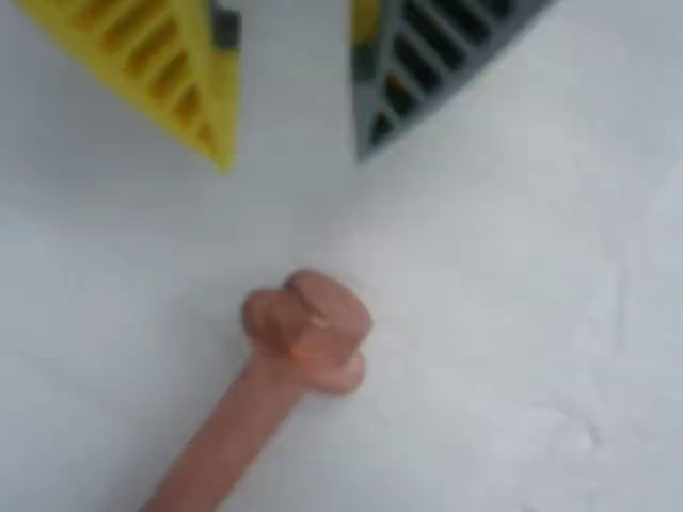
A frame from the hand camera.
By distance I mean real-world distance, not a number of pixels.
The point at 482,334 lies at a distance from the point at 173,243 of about 10.7 cm.
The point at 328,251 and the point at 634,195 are 10.9 cm apart.
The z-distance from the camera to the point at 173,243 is 15.8 cm.
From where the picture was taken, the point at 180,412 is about 15.1 cm away.
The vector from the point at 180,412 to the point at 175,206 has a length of 6.6 cm.
